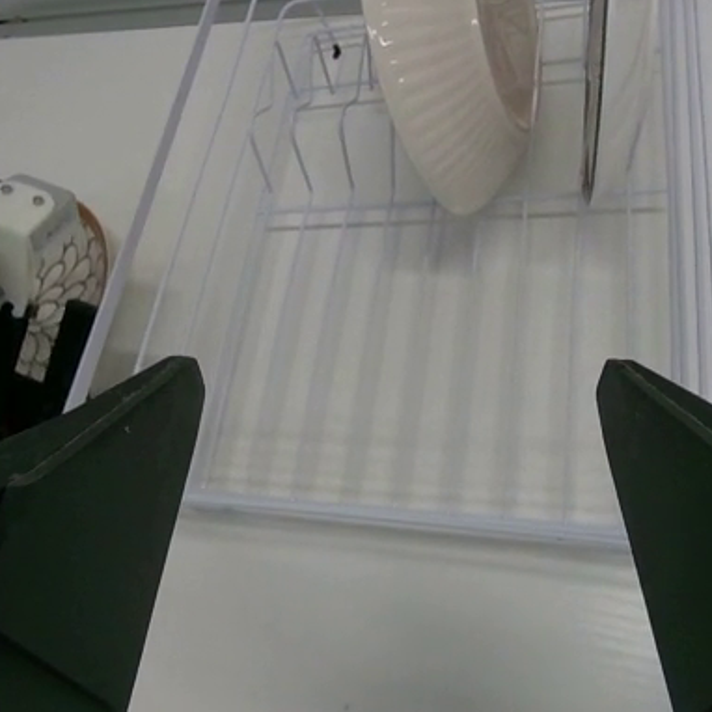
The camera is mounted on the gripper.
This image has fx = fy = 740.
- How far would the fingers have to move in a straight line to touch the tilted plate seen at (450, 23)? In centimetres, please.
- Around 23.8 cm to the tilted plate seen at (450, 23).
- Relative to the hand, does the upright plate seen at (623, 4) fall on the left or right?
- Right, as far as I can tell.
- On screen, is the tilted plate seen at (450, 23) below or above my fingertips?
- In the picture, the tilted plate seen at (450, 23) is above the fingertips.
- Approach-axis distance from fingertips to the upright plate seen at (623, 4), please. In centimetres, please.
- That'd be 20.5 cm.
